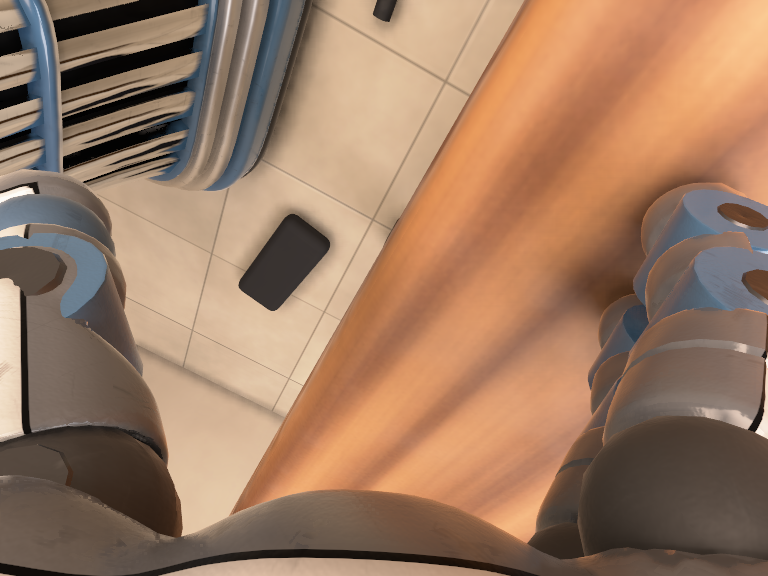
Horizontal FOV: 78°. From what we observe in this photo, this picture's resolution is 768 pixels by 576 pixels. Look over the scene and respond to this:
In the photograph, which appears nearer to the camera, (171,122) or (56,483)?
(56,483)

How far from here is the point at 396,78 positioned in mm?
831

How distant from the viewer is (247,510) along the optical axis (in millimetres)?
42

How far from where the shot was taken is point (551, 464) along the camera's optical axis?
18.0 centimetres

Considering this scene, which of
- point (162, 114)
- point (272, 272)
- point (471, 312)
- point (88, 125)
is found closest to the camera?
point (471, 312)

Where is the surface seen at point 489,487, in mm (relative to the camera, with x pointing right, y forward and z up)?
(44, 199, -84)

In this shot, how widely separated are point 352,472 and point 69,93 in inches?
19.95

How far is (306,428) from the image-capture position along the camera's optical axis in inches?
8.16

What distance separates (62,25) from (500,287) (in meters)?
0.555

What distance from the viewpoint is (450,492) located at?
0.208 meters

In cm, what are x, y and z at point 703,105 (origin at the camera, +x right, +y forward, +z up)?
(6.6, 9.8, 3.8)

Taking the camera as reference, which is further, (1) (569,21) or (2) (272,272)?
(2) (272,272)

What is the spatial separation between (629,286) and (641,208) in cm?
2.3

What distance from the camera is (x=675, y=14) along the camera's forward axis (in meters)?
0.090

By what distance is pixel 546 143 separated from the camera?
4.33 inches

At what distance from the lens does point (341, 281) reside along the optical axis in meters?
1.143

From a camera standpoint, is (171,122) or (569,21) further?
(171,122)

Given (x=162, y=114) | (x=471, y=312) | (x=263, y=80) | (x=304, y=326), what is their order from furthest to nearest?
(x=304, y=326) → (x=263, y=80) → (x=162, y=114) → (x=471, y=312)

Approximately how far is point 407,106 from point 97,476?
2.885 feet

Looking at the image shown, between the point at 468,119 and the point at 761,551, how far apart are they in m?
0.103

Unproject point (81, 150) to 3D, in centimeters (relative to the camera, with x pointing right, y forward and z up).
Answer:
(-36.7, 57.3, 16.7)

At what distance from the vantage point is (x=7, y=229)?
3.22 inches

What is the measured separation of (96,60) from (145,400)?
0.572 metres
